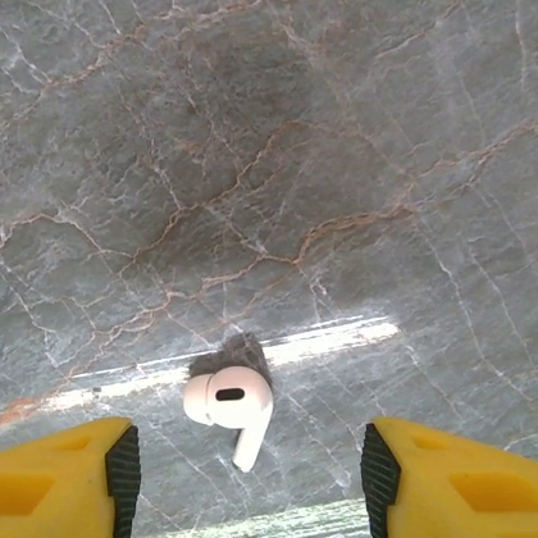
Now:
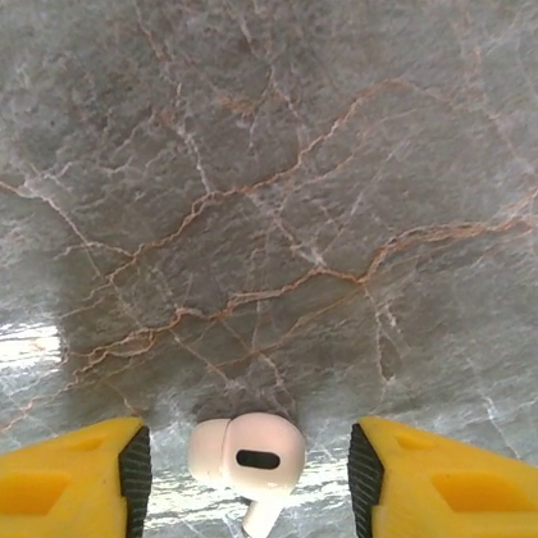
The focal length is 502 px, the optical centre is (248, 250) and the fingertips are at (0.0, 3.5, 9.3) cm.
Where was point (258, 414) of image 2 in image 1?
[234, 370]
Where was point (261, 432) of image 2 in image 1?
[238, 384]
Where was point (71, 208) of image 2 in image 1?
[89, 227]
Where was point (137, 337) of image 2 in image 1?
[141, 316]
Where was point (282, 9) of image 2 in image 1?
[212, 85]
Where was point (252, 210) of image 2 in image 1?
[211, 218]
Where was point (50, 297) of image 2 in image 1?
[80, 291]
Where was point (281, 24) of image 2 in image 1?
[213, 94]
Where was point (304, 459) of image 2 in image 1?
[273, 406]
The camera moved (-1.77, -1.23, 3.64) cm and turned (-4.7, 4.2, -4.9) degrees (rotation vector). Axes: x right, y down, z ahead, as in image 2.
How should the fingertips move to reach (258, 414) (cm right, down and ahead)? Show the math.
Same point in image 1: (234, 370)
Lens distortion: small
Without the rotation = (234, 370) rotated by (4.7, -4.2, 4.9) degrees = (189, 325)
Disparity in y = 325 - 414 = -89 px
Pixels from centre = 325 - 250 = 75 px
Depth = (focal length * move down - pixels from centre * move ahead) / disparity = (502 * (-1.23) - 75 * 3.64) / (-89) = (-617.46 - 273) / (-89) = -890.46 / (-89) = 10.0 cm
Right of the camera = (x - centre x) * depth / focal length = (258 - 248) * 10.0 / 502 = 0.2 cm
Down from the camera = (y - centre y) * depth / focal length = (414 - 250) * 10.0 / 502 = 3.3 cm
From the fingertips = (right, down, depth) - fingertips = (0.2, 3.3, 10.0) - (0.0, 3.5, 9.3) = (0.2, -0.2, 0.7) cm
Is that point where the fingertips would close? maybe
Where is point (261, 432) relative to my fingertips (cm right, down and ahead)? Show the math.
Same point in image 1: (238, 384)
Lens distortion: small
Without the rotation = (238, 384) rotated by (4.7, -4.2, 4.9) degrees = (192, 338)
Disparity in y = 338 - 432 = -94 px
Pixels from centre = 338 - 250 = 88 px
Depth = (focal length * move down - pixels from centre * move ahead) / disparity = (502 * (-1.23) - 88 * 3.64) / (-94) = (-617.46 - 320.32) / (-94) = -937.78 / (-94) = 10.0 cm
Right of the camera = (x - centre x) * depth / focal length = (261 - 248) * 10.0 / 502 = 0.3 cm
Down from the camera = (y - centre y) * depth / focal length = (432 - 250) * 10.0 / 502 = 3.6 cm
From the fingertips = (right, down, depth) - fingertips = (0.3, 3.6, 10.0) - (0.0, 3.5, 9.3) = (0.3, 0.1, 0.7) cm
Is that point where the fingertips would close? maybe
